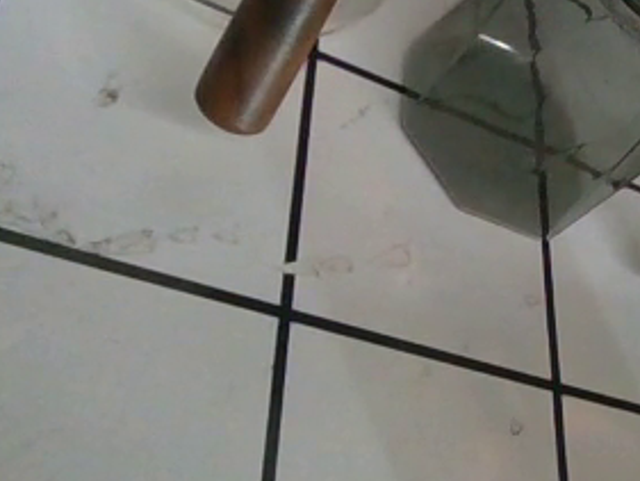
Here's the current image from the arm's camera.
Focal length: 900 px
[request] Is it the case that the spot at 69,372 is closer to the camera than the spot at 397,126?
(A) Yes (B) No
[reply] A
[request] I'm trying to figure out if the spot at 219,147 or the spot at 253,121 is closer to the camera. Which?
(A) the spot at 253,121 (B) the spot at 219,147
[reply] A
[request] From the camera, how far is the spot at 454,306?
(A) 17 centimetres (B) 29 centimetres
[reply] B
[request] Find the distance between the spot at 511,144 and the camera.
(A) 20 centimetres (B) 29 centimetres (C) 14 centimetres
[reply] B
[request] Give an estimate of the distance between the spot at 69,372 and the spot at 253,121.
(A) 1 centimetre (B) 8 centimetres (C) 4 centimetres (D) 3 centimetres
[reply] B
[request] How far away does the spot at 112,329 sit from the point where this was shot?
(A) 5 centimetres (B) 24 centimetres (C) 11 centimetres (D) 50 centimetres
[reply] B
